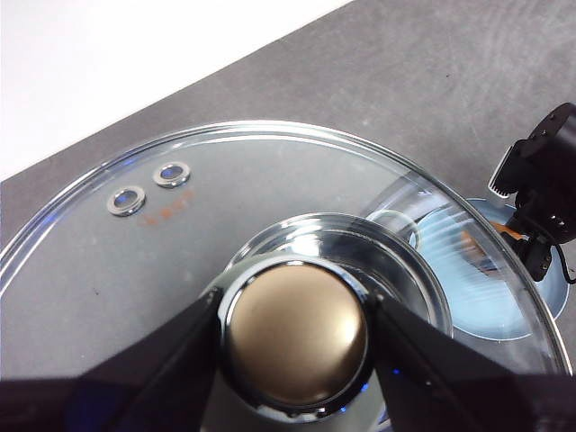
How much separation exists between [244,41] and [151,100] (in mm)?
217

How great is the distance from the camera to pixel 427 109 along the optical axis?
28.73 inches

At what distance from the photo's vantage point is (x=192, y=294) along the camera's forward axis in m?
0.168

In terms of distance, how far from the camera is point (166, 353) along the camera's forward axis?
0.290 ft

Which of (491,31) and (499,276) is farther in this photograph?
(491,31)

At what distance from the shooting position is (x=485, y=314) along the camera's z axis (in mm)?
171

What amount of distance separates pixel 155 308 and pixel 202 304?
0.060 m

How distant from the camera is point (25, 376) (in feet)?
0.511

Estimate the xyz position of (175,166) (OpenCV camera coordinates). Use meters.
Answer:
(-0.055, -0.023, 0.188)

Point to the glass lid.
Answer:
(136, 261)

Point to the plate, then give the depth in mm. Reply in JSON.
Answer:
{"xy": [490, 298], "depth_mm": 172}

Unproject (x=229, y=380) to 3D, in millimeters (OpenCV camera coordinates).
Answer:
(-17, 43, 106)

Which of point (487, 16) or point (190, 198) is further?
point (487, 16)

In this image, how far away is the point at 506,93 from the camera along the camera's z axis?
735 mm

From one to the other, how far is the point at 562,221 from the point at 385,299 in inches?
15.04

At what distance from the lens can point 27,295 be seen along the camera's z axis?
6.45 inches

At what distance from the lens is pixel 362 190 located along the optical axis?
0.629 ft

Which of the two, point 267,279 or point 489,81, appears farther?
point 489,81

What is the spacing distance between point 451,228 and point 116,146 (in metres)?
0.684
